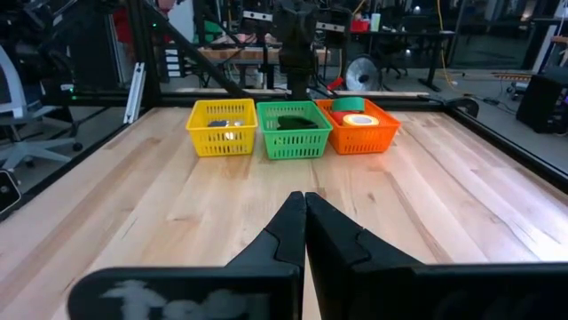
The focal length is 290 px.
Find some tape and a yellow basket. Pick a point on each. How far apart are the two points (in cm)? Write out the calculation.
Tape: at (353, 120), depth ≈ 49.5 cm
Yellow basket: at (217, 140), depth ≈ 46.4 cm
Difference in the image plane ≈ 22.8 cm
Depth difference = 49.5 - 46.4 = 3.1 cm
Straight-line distance = sqrt(difference in the image plane^2 + depth difference^2) = sqrt(22.8^2 + 3.1^2) = 23.0 cm
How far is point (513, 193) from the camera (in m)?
0.395
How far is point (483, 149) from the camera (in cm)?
51.8
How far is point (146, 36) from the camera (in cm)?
64.3
